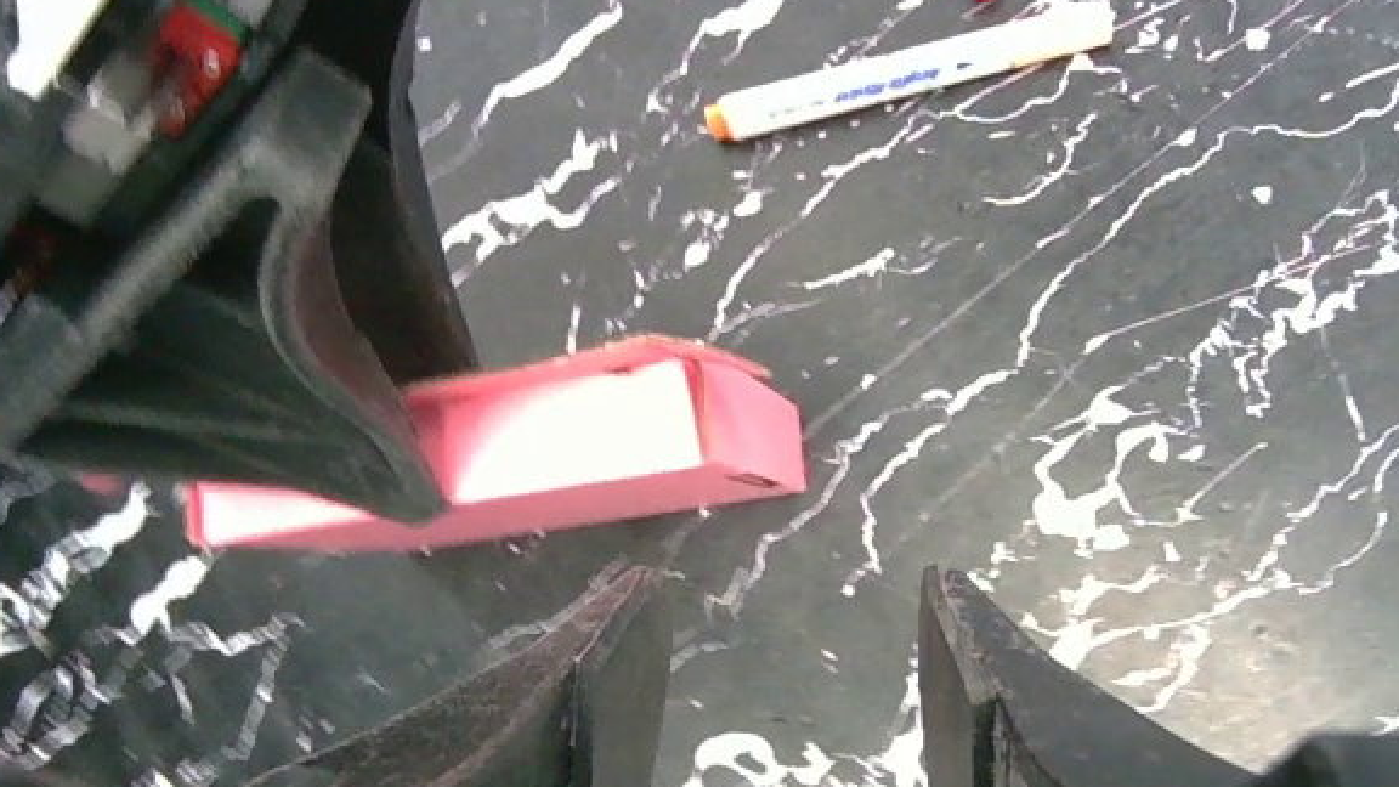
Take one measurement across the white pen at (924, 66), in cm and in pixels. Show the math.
Real span ≈ 12.2 cm
Opposite edges: (706, 125), (1110, 17)
Span in pixels = √((1110 − 706)² + (125 − 17)²) = 418 px
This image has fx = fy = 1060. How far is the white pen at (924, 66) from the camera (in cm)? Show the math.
Distance from the camera = focal length × real span / span in pixels = 1060 × 12.2 / 418 = 30.9 cm
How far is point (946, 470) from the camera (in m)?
0.285
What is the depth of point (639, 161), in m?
0.332
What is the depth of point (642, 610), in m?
0.132
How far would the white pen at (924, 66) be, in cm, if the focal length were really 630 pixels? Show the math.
Distance from the camera = focal length × real span / span in pixels = 630 × 12.2 / 418 = 18.4 cm
